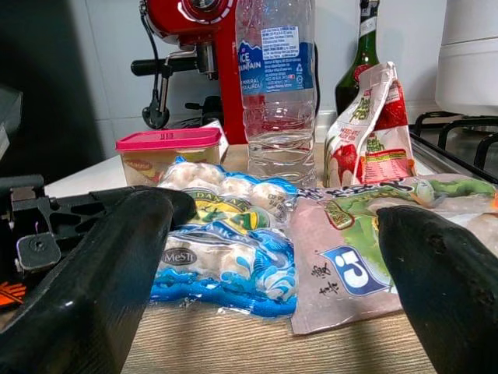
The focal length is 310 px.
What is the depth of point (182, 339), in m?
0.145
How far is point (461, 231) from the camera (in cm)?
7.2
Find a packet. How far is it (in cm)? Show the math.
Pixel: (367, 142)
Opposite edges: (328, 131), (407, 118)
Span in pixels = √((407 − 328)² + (131 − 118)²) = 80 px
Real span ≈ 7.4 cm
Distance = focal length × real span ÷ span in pixels = 310 × 7.4 ÷ 80 = 28.7 cm
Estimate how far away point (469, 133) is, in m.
0.431
